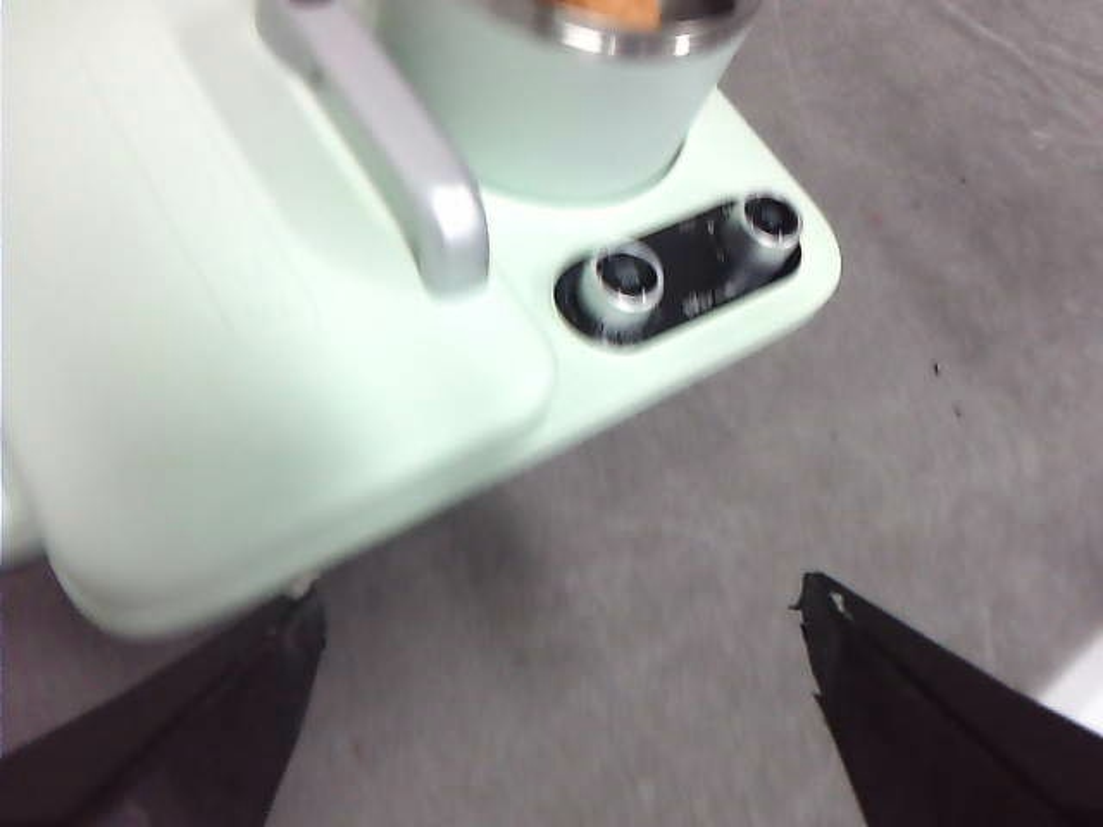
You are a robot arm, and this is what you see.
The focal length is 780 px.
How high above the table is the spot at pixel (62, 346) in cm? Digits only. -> 8.6
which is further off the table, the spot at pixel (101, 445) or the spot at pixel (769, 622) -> spot at pixel (101, 445)
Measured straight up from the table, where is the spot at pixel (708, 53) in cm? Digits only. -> 13.9
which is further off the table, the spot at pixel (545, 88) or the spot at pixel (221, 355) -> spot at pixel (545, 88)
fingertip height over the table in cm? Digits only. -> 20.3
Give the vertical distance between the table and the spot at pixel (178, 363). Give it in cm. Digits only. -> 8.6
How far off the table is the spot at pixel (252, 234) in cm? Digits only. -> 8.8
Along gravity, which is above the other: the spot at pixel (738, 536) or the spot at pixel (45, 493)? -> spot at pixel (45, 493)
